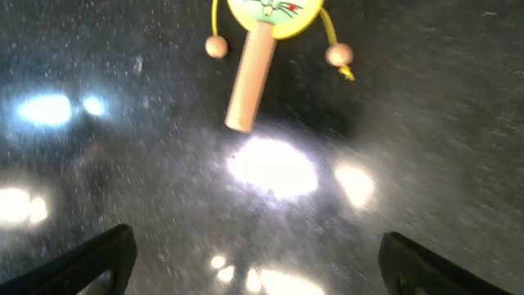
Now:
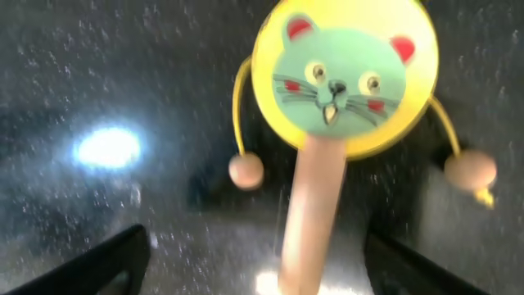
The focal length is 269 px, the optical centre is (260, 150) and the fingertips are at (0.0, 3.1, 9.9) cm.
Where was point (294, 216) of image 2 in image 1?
[243, 68]
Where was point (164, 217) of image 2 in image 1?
[155, 84]
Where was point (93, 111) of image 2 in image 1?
out of view
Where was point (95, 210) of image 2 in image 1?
[105, 76]
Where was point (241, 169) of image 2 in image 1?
[213, 43]
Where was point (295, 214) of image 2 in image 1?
[244, 66]
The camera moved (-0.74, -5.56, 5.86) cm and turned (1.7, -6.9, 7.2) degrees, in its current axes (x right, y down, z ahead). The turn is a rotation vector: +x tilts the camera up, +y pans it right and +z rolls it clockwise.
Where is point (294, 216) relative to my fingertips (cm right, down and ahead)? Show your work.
In image 1: (243, 68)
Lens distortion: small
Corrected for the turn = (243, 68) rotated by (-1.7, 6.9, -7.2) degrees = (266, 78)
Shift in y = 78 − 216 = -138 px
Pixels from centre = 78 − 150 = -72 px
Depth = (focal length × move down − pixels from centre × move ahead) / shift = (269 × (-5.56) − (-72) × 5.86) / (-138) = (-1495.64 − (-421.92)) / (-138) = -1073.72 / (-138) = 7.8 cm
Right of the camera = (x − centre x) × depth / focal length = (294 − 260) × 7.8 / 269 = 1.0 cm
Down from the camera = (y − centre y) × depth / focal length = (216 − 150) × 7.8 / 269 = 1.9 cm
Offset = (right, down, depth) − fingertips = (1.0, 1.9, 7.8) − (0.0, 3.1, 9.9) = (1.0, -1.2, -2.1) cm
Is that point where the fingertips would close? no
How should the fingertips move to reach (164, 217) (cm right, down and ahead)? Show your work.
In image 1: (155, 84)
Lens distortion: small
Corrected for the turn = (155, 84) rotated by (-1.7, 6.9, -7.2) degrees = (185, 106)
Shift in y = 106 − 217 = -111 px
Pixels from centre = 106 − 150 = -44 px
Depth = (focal length × move down − pixels from centre × move ahead) / shift = (269 × (-5.56) − (-44) × 5.86) / (-111) = (-1495.64 − (-257.84)) / (-111) = -1237.8 / (-111) = 11.2 cm
Right of the camera = (x − centre x) × depth / focal length = (164 − 260) × 11.2 / 269 = -4.0 cm
Down from the camera = (y − centre y) × depth / focal length = (217 − 150) × 11.2 / 269 = 2.8 cm
Offset = (right, down, depth) − fingertips = (-4.0, 2.8, 11.2) − (0.0, 3.1, 9.9) = (-4.0, -0.3, 1.3) cm
Is that point where the fingertips would close? maybe
